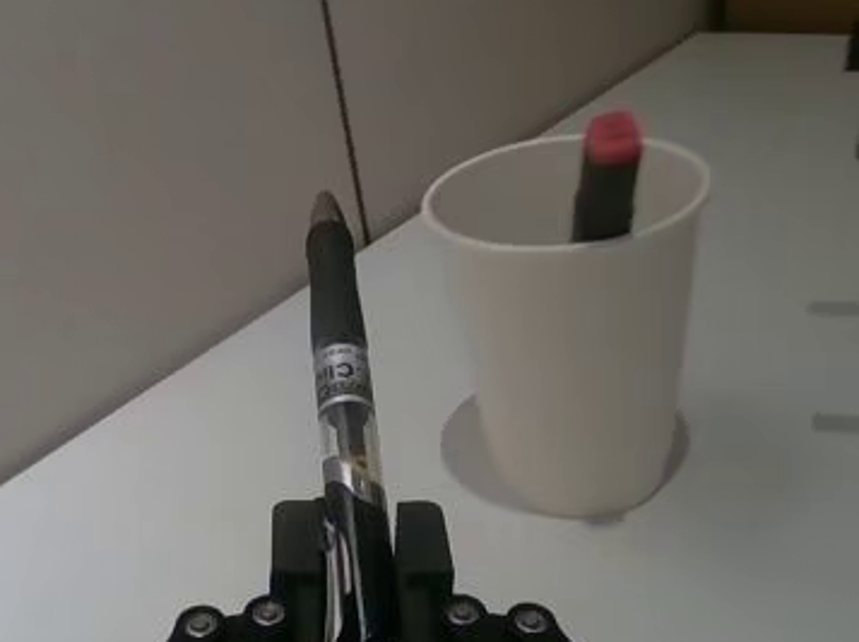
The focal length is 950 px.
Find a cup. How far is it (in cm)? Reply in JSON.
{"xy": [581, 352], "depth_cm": 28.7}
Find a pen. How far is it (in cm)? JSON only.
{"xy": [345, 397], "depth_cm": 19.3}
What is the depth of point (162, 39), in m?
0.432
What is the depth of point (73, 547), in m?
0.373
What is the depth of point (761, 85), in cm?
66.9
